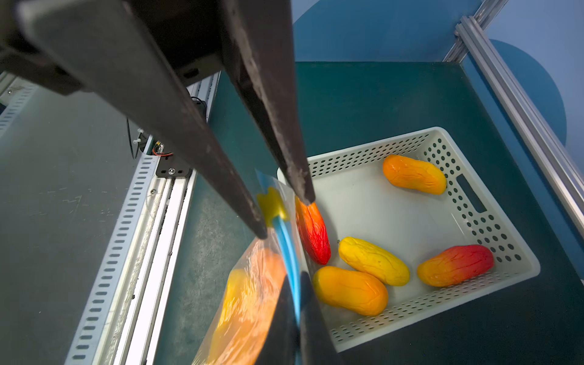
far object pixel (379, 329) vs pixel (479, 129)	pixel (479, 129)
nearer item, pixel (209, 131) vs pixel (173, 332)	pixel (209, 131)
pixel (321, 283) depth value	32 centimeters
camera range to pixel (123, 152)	47 centimeters
